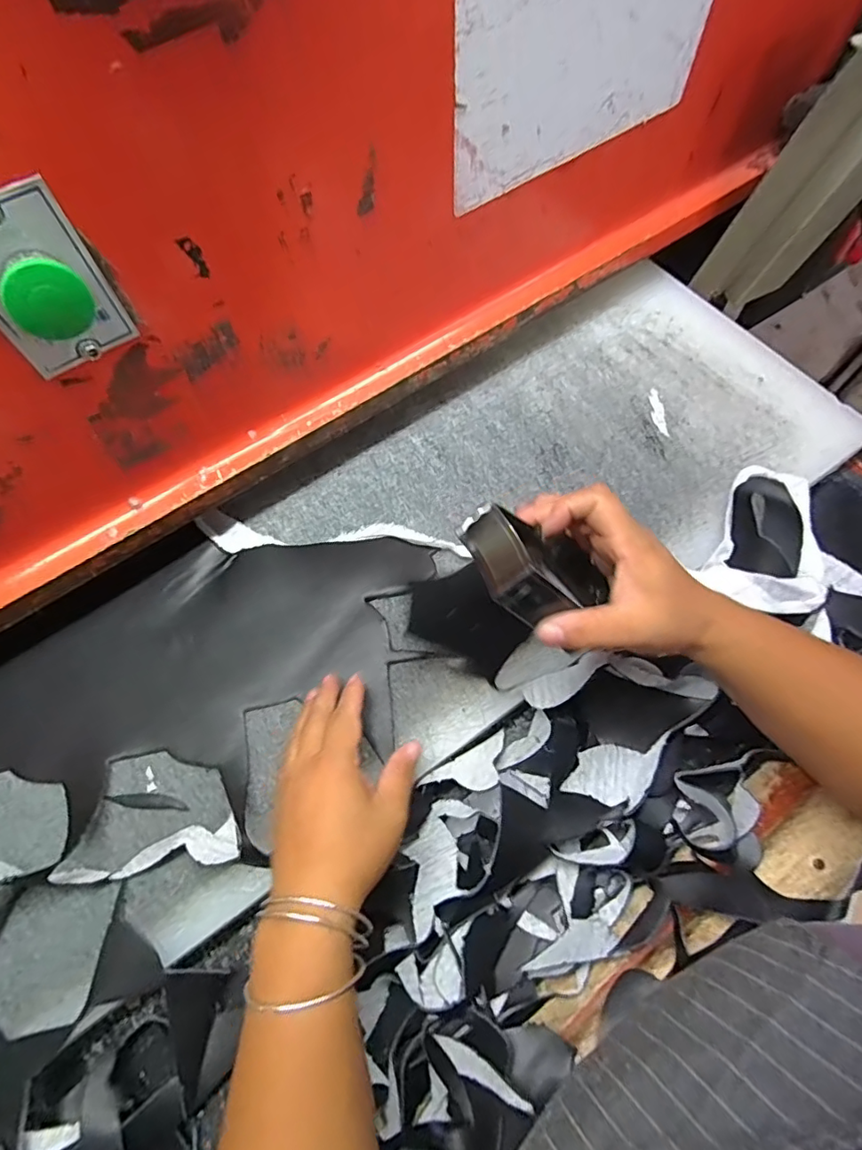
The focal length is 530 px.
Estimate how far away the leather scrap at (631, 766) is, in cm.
40.9
